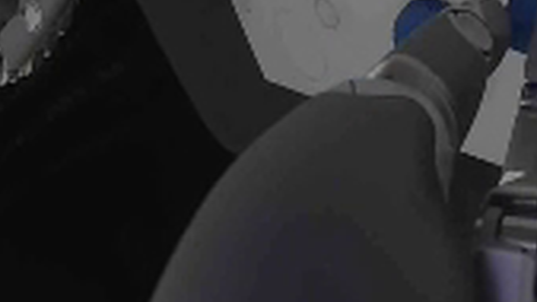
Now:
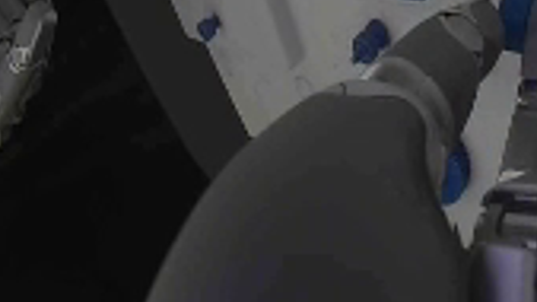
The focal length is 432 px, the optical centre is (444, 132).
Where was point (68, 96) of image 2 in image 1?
[78, 77]
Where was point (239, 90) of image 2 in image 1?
[257, 27]
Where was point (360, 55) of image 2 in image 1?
out of view
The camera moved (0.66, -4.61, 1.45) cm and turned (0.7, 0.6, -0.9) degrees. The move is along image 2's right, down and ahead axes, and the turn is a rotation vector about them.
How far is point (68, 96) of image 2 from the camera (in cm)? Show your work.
Match in image 1: (78, 77)
Lens distortion: too large to triangulate
Depth ≈ 87.9 cm
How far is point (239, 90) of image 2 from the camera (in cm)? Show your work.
Match in image 1: (257, 27)
Lens distortion: too large to triangulate
Depth ≈ 36.1 cm
